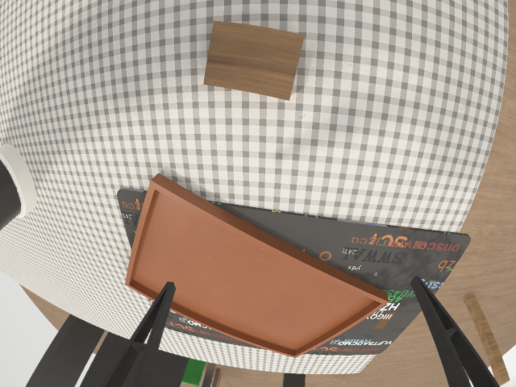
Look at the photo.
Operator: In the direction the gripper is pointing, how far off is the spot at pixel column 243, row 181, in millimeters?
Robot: 82 millimeters.
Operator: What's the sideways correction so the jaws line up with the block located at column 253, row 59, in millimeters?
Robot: Left: 21 millimeters.
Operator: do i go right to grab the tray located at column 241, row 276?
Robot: No.
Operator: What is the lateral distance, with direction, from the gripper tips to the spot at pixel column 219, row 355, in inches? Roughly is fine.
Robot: Left: 3 inches.
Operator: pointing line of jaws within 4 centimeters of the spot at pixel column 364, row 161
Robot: No.
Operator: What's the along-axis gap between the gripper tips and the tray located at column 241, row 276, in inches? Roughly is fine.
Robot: 3 inches.
